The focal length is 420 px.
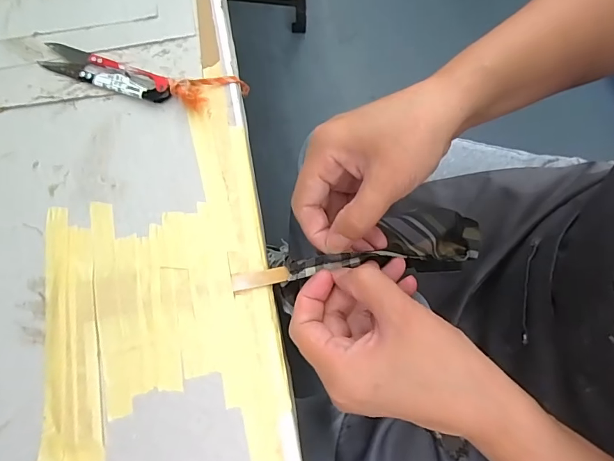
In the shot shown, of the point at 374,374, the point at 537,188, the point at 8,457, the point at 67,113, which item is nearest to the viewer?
the point at 374,374

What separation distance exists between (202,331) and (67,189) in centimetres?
13.4

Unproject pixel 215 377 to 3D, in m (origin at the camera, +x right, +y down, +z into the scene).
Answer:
(-0.053, 0.085, 0.241)

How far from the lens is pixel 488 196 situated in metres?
0.46

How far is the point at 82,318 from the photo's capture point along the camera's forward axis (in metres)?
0.25

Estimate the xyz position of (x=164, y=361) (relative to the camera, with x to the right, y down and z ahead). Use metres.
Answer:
(-0.083, 0.076, 0.243)

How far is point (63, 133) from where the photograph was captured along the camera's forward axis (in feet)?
0.96

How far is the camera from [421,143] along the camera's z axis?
0.23 metres

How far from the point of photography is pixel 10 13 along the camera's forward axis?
1.067ft

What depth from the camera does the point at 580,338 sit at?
26.1cm

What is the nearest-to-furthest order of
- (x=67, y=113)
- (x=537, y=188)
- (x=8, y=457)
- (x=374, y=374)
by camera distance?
(x=374, y=374) < (x=8, y=457) < (x=67, y=113) < (x=537, y=188)

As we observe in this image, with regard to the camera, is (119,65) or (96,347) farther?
(119,65)

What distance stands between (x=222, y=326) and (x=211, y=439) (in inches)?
2.40

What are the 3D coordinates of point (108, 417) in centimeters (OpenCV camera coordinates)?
(-11.1, 10.5, 23.4)

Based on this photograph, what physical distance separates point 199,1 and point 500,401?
13.53 inches

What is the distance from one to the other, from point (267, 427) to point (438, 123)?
0.20m

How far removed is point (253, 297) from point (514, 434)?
154 mm

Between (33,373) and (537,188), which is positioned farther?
(537,188)

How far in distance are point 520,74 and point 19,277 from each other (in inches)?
13.05

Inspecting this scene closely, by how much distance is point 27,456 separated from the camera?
0.23 m

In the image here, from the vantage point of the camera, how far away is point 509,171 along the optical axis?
1.538 ft

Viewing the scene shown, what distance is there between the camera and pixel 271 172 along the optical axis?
100.2 cm

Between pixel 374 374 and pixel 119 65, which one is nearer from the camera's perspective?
pixel 374 374
